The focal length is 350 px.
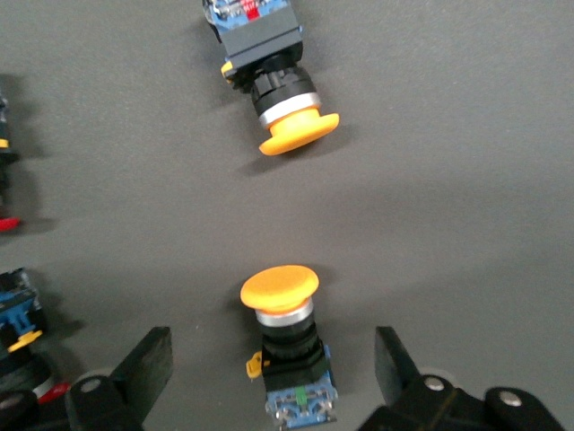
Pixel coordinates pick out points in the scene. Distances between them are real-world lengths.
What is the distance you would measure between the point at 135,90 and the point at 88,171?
0.160 ft

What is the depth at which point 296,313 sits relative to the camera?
6.51 inches

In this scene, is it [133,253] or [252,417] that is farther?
[252,417]

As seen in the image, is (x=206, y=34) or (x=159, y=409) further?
(x=159, y=409)

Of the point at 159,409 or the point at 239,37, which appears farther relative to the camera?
the point at 159,409

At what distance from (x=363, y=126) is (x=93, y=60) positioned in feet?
0.454

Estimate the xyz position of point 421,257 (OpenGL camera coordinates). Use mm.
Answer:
(73, -22, -192)

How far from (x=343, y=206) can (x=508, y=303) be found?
114 mm

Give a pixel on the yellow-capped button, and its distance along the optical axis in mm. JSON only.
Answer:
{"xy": [289, 352], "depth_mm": 169}

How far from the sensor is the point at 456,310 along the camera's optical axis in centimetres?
19.9

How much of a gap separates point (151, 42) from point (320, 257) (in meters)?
0.139

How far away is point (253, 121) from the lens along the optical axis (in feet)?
0.580

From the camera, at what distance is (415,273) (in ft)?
0.636

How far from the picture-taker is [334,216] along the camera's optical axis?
18.7cm

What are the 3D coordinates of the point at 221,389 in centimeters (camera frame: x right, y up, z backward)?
(-4.0, -10.1, -20.2)

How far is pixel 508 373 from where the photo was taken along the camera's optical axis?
0.679 feet

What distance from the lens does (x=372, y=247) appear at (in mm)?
191

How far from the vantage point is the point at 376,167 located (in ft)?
0.600
